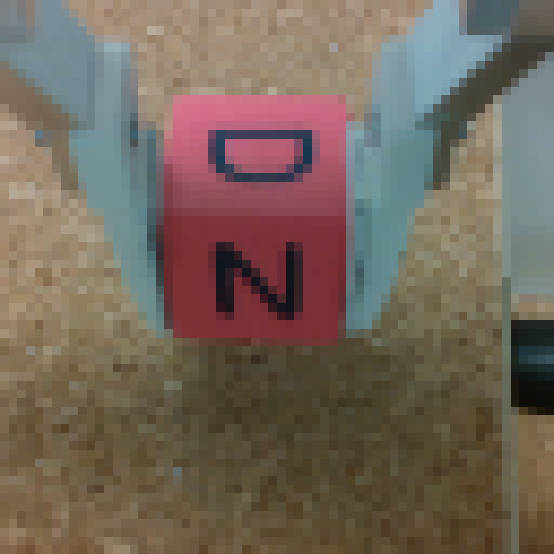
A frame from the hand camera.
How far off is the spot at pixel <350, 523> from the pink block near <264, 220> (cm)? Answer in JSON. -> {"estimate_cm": 6.1}
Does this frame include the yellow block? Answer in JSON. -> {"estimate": false}
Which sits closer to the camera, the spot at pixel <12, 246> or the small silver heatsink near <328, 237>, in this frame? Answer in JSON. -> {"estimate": null}
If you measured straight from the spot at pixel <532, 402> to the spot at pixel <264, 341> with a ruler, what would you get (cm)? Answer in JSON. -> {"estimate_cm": 11.7}
